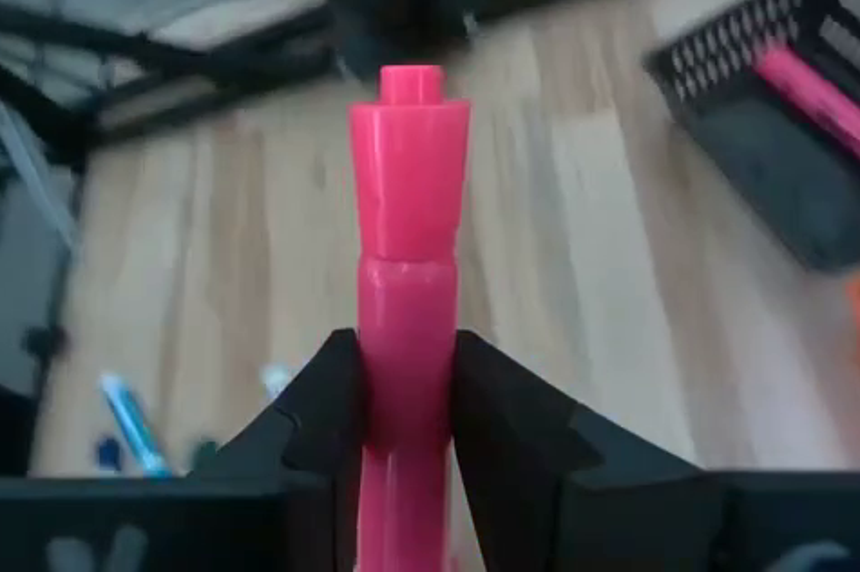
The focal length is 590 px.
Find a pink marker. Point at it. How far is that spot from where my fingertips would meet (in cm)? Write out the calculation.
Where the fingertips would meet: pixel (404, 349), depth ~ 10.9 cm
Pink marker: pixel (408, 265), depth ~ 8.7 cm
Ahead = object depth - fingertip depth = 8.7 - 10.9 = -2.2 cm
Right of the fingertips ~ -0.2 cm
Down from the fingertips ~ -1.6 cm
Straight-line distance = sqrt(ahead**2 + right**2 + down**2) = sqrt((-2.2)**2 + (-0.2)**2 + (-1.6)**2) = 2.7 cm
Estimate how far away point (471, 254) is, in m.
0.395
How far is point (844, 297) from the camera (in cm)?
29.8
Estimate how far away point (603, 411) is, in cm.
32.7
